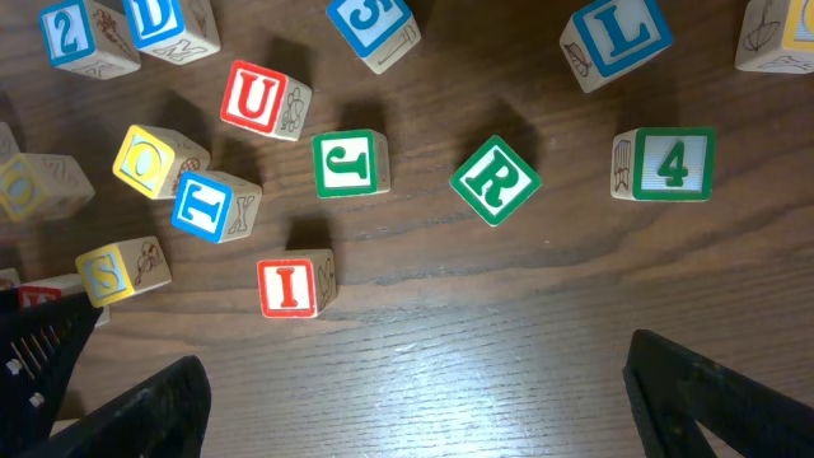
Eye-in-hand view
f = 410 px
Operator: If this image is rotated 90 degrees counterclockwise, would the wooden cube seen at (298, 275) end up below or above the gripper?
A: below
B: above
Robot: A: below
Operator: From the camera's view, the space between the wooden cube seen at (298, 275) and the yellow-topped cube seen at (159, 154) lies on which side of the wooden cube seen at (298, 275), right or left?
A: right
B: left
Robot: B: left
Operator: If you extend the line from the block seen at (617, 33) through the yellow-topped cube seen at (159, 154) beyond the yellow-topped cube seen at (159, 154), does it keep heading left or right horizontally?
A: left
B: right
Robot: A: left
